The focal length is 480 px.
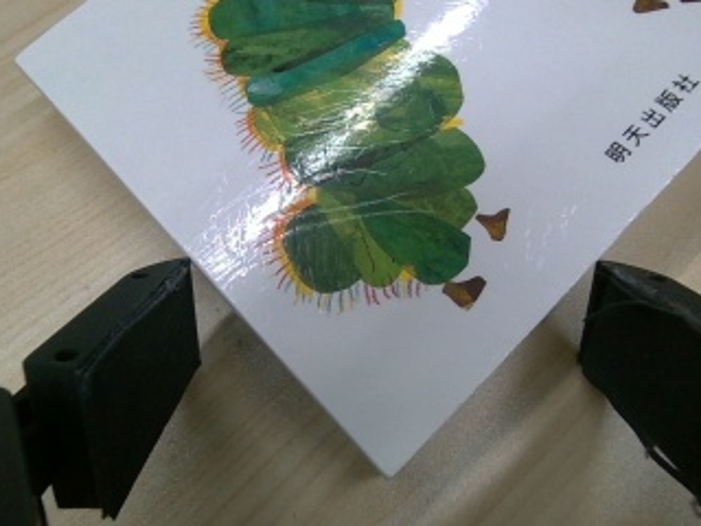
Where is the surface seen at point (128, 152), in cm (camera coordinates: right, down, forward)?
(-4.4, -2.2, 9.4)

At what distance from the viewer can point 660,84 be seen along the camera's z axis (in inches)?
3.44

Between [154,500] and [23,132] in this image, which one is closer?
[154,500]

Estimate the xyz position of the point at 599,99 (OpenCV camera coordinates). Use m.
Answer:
(0.046, -0.030, 0.088)

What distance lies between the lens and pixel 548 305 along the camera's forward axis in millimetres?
80

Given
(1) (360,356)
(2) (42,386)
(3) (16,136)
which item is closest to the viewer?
(2) (42,386)

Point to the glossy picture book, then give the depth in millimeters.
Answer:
[500, 132], 88 millimeters

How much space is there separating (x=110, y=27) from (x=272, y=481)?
0.332 feet

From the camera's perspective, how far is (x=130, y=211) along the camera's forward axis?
11.8cm

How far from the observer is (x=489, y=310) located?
3.15 inches

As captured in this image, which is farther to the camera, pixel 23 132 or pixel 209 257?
pixel 23 132

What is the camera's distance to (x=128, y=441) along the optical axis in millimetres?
66

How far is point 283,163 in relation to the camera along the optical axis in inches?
3.53

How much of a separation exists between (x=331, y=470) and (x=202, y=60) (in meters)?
0.087

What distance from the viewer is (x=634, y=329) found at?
0.077m

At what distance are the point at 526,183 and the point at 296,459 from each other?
2.71 inches

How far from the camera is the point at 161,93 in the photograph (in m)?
0.097

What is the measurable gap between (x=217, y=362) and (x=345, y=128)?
56 millimetres
